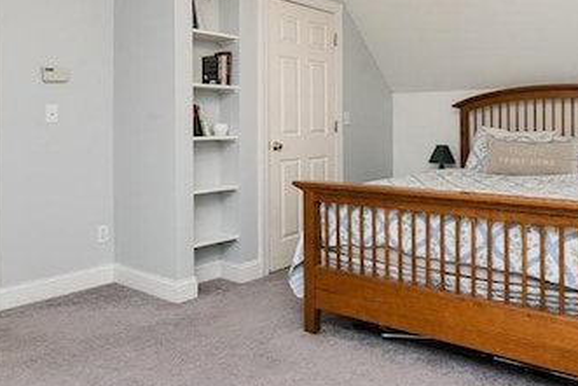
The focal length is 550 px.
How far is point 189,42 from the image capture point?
3.47m

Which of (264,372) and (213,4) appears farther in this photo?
(213,4)

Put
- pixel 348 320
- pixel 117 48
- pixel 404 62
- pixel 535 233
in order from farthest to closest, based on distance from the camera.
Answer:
pixel 404 62
pixel 117 48
pixel 348 320
pixel 535 233

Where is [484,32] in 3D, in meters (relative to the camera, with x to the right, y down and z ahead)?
(1.53, -1.26, 4.04)

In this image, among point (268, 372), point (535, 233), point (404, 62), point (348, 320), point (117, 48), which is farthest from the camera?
point (404, 62)

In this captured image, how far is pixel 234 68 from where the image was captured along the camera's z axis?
150 inches

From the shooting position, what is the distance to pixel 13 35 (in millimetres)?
3467

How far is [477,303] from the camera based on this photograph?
2.23 m

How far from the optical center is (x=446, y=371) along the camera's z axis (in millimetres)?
2376

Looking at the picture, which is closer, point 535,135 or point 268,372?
point 268,372

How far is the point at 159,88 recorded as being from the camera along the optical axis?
11.6 feet

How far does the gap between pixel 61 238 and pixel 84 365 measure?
1285 mm

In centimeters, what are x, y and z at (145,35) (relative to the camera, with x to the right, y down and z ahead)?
(-89, -101, 360)

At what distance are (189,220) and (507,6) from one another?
268 cm

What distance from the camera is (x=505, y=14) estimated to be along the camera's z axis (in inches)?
150

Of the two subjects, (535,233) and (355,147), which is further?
(355,147)

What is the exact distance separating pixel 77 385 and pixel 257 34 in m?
2.36

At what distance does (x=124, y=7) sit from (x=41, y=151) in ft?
3.44

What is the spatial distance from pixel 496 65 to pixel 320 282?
2.55m

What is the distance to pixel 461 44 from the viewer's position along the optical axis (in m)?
4.25

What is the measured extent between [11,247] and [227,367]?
174 cm

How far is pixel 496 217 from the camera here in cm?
214

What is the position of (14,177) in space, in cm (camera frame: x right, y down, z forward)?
(-158, -11, 357)
